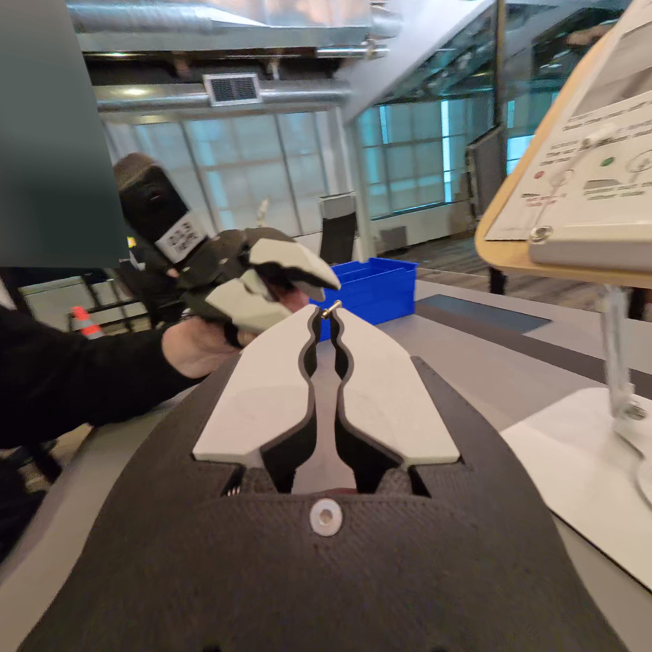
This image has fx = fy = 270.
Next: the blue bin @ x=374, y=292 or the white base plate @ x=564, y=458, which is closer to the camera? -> The white base plate is closer to the camera.
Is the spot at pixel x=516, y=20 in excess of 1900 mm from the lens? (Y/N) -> Y
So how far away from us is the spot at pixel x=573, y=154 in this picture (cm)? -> The spot at pixel x=573, y=154 sits about 19.9 cm away.
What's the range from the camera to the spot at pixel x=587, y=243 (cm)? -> Approximately 14.7 cm.
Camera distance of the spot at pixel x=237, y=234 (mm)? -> Depth: 243 mm.
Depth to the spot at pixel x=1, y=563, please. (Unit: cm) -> Depth: 22.6 cm.
